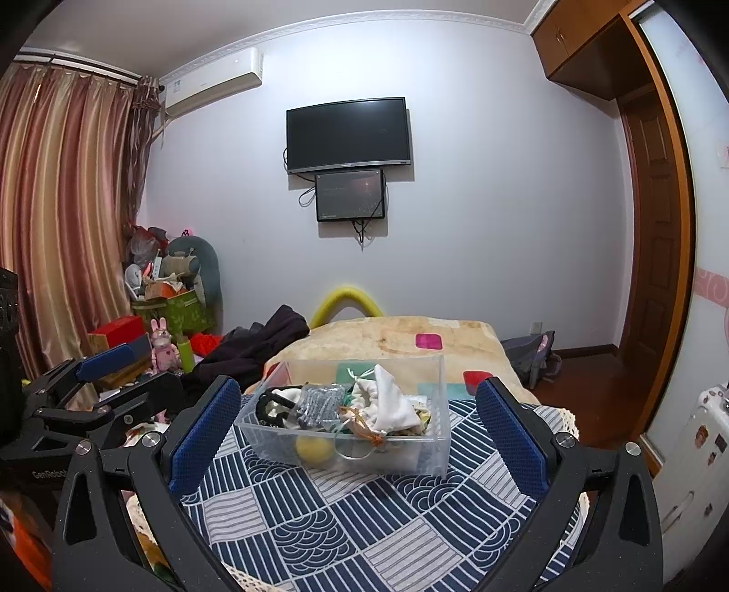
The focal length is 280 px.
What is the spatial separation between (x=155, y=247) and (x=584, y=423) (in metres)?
2.893

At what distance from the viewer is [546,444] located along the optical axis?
6.3cm

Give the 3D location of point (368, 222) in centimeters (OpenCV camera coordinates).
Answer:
(7.0, -47.1, 159.2)

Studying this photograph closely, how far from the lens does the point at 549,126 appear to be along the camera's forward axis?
1.234 m

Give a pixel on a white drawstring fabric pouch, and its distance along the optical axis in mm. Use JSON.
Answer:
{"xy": [387, 403], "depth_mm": 280}

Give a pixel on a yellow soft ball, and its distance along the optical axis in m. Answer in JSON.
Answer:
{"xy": [313, 448], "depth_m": 0.286}

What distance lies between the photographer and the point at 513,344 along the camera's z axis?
1.535 meters

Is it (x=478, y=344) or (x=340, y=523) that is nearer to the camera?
(x=340, y=523)

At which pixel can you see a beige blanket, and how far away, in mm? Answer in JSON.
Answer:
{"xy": [392, 332], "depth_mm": 923}

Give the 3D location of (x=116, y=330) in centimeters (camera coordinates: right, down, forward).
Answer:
(-101.1, 11.5, 86.3)

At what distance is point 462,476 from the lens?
0.847 ft

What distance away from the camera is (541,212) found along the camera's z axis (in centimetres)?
141.5

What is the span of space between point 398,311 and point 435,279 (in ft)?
0.984

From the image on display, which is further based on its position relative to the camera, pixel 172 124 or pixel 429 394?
pixel 172 124

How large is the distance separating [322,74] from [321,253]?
3.959 feet

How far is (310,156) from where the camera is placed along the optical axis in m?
1.464

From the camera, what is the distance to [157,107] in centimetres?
143.9

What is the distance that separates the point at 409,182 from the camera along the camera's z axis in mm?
1495

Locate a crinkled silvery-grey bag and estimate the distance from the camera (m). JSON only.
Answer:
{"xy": [319, 400], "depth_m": 0.334}

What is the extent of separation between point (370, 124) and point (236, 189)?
3.105ft

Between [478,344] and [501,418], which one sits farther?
[478,344]
